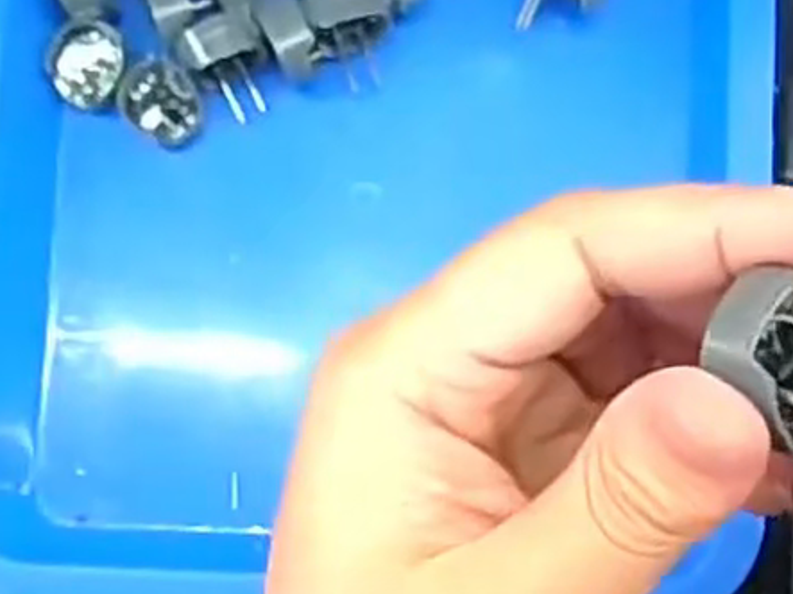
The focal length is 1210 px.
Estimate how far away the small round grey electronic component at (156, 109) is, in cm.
41.2
